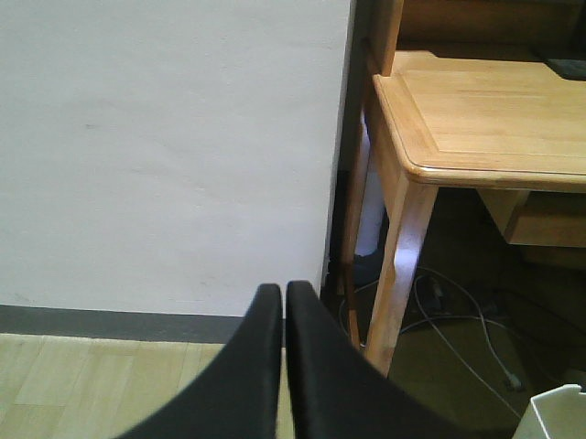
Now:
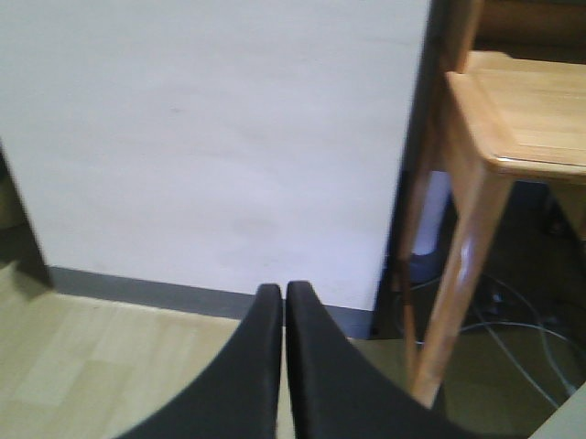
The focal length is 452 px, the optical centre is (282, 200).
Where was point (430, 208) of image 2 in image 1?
[369, 209]
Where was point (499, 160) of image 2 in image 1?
[422, 170]
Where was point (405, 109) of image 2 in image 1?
[332, 115]
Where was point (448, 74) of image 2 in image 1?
[375, 77]
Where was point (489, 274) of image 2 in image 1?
[430, 269]
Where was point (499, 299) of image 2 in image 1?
[441, 293]
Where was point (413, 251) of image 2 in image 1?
[356, 252]
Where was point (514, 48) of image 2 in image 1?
[439, 47]
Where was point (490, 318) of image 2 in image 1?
[433, 314]
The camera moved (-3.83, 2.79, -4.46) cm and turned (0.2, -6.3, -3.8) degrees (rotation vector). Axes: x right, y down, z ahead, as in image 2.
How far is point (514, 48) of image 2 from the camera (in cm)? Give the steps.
In image 1: (439, 47)
Lens distortion: small
Corrected for the turn = (439, 47) rotated by (-0.2, 6.3, 3.8) degrees = (507, 54)
Parallax in x = 507 − 514 = -7 px, too small to triangulate
Depth ≈ 91.6 cm
